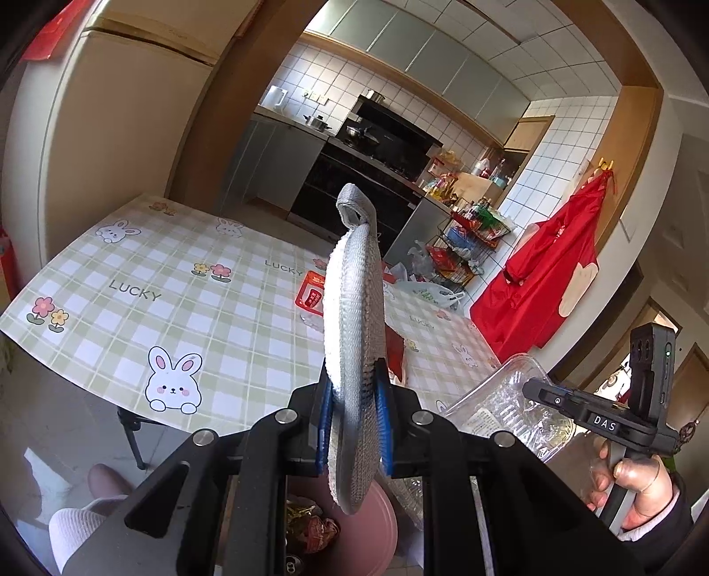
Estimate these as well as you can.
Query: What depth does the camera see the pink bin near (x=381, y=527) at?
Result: 34.4 centimetres.
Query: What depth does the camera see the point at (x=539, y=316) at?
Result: 94.2 centimetres.
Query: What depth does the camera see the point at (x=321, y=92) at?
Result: 209.8 centimetres.
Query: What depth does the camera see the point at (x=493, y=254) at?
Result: 168.5 centimetres.
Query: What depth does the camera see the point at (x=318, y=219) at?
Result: 223.2 centimetres.
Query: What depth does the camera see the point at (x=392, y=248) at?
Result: 229.9 centimetres.
